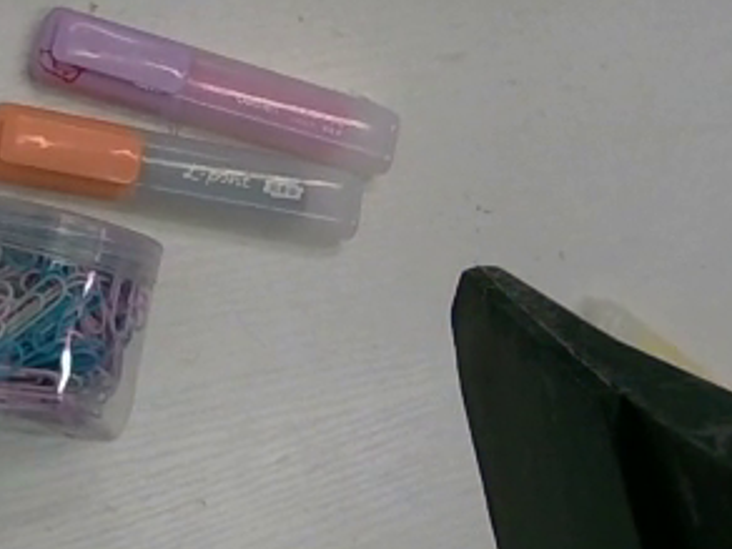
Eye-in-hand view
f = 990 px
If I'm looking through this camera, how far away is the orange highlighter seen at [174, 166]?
28.9 centimetres.

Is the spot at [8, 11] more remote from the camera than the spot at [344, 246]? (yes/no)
No.

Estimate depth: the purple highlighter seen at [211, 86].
29.3 centimetres.

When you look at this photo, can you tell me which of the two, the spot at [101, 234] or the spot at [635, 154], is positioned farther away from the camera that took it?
The spot at [635, 154].

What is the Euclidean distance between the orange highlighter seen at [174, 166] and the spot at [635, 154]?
17.6 centimetres.

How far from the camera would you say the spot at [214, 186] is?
29.5 centimetres.

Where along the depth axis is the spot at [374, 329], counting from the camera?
32.9 centimetres.

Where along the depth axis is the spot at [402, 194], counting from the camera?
33.5 centimetres.

